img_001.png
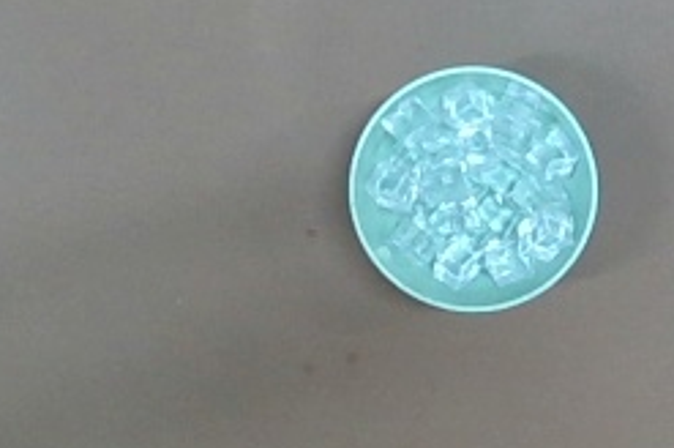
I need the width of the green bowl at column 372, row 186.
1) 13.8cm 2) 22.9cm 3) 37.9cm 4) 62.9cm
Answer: 1)
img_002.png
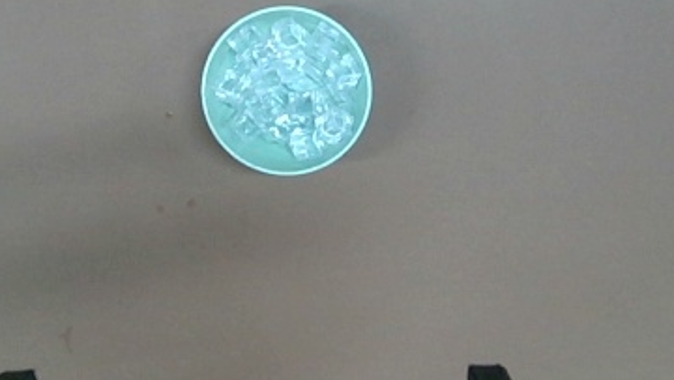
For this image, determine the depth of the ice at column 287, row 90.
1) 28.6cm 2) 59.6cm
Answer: 2)
